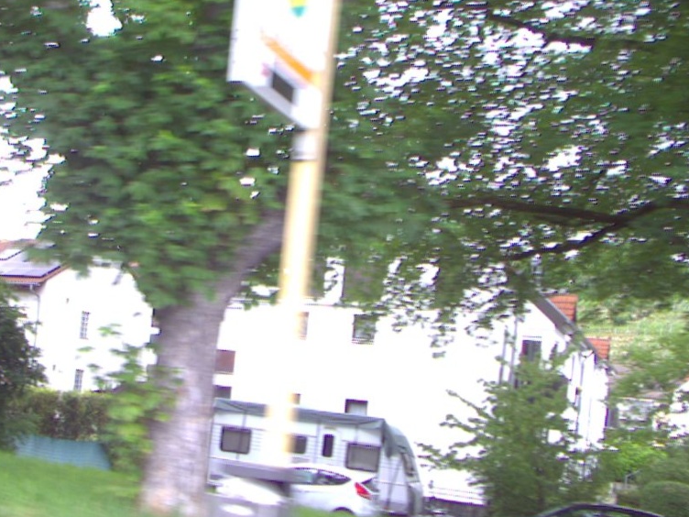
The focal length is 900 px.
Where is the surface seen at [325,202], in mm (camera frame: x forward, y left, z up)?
(7492, 175, 433)

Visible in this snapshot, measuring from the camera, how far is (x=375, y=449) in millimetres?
22421

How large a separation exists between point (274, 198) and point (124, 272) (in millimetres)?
1455

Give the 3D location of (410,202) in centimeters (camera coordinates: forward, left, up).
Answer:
(764, -51, 42)

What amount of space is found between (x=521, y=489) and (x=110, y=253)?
18.3 metres

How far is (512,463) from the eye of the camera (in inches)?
877

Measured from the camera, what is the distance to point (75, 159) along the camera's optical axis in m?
7.12

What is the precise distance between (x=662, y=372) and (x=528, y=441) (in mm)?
4611

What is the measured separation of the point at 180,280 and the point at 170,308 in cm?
24

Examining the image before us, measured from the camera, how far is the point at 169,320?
7.39 meters

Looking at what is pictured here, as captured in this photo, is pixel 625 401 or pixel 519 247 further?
pixel 625 401

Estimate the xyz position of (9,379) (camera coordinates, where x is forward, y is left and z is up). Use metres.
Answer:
(17.68, 6.86, -2.32)

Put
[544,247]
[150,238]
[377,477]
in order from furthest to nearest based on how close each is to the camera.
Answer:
[377,477] → [544,247] → [150,238]

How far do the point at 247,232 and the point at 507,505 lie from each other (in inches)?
662

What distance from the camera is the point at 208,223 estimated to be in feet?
23.1

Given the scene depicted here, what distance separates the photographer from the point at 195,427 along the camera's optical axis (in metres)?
7.29

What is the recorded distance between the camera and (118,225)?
22.6ft

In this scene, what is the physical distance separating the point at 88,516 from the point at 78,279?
1767 mm

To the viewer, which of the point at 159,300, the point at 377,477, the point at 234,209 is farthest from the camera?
the point at 377,477

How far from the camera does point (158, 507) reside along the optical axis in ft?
23.7

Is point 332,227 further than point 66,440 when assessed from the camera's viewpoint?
No

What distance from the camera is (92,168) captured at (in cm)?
702
